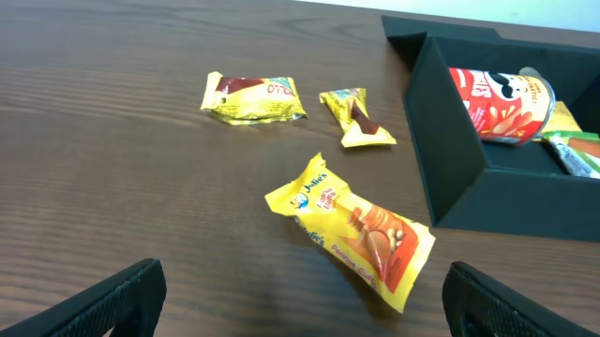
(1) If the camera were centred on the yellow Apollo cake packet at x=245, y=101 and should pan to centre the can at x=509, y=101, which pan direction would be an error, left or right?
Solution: Left.
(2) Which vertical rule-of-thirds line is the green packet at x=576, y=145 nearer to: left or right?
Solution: Right.
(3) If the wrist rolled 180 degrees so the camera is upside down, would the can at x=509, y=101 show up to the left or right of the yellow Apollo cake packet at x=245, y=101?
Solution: Left.
